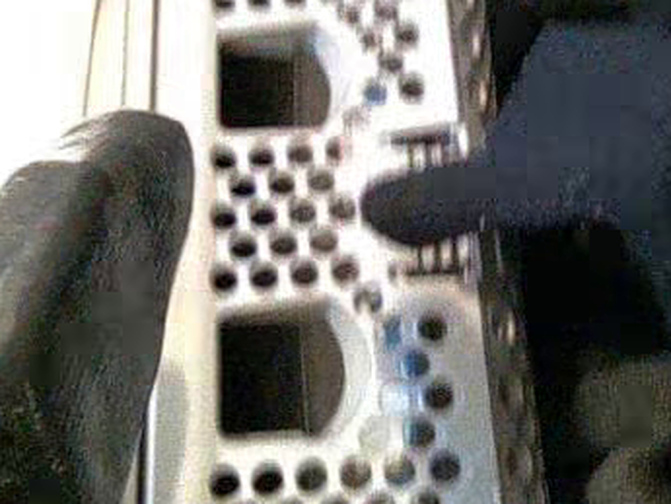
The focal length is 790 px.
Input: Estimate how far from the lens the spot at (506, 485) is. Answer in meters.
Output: 0.133
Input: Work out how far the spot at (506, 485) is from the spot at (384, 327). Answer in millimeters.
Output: 33
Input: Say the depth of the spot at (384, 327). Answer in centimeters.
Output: 14.3
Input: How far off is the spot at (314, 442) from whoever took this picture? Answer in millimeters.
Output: 141
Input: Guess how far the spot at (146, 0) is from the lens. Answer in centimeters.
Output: 16.3
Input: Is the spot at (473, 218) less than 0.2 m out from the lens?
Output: Yes
